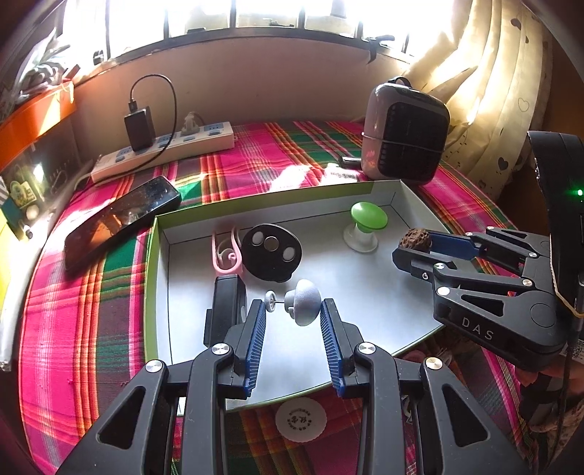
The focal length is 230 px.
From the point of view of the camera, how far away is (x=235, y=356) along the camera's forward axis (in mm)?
74

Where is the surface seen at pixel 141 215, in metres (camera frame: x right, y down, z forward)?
(-0.155, -0.034, 0.192)

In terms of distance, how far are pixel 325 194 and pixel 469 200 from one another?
282mm

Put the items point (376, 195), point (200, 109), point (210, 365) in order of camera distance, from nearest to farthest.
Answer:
point (210, 365) < point (376, 195) < point (200, 109)

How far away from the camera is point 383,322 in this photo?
0.15m

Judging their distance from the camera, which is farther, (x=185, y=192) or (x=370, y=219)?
(x=185, y=192)

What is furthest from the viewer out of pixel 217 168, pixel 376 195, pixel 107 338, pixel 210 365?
pixel 217 168

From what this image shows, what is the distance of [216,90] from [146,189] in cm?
28.1

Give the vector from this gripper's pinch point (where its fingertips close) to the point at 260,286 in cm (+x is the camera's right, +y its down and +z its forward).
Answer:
(-2.2, -0.7, 3.1)

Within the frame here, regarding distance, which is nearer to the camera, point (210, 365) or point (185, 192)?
point (210, 365)

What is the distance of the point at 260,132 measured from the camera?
0.37 m

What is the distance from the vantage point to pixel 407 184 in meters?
0.27

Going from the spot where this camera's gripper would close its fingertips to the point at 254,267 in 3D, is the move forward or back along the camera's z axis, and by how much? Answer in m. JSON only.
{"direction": "forward", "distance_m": 0.029}

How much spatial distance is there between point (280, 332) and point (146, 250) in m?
0.14

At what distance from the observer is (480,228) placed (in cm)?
23.6

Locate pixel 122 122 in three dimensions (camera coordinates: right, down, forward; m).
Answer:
(-0.364, -0.270, 0.322)

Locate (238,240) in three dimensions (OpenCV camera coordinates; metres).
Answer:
(-0.041, -0.006, 0.169)

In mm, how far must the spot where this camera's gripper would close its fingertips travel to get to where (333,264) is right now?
63

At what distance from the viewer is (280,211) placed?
19.4 centimetres

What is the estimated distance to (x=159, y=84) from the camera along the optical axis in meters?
0.30

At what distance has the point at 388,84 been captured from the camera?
0.19 meters

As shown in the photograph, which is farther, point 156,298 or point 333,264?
point 333,264

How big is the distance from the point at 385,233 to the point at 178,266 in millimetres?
190

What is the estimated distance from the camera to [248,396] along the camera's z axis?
0.213ft

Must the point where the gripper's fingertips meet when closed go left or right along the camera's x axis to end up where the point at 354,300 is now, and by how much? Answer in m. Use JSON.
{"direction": "right", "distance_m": 0.046}

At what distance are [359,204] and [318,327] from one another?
0.11 m

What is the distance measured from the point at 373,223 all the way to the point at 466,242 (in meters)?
0.08
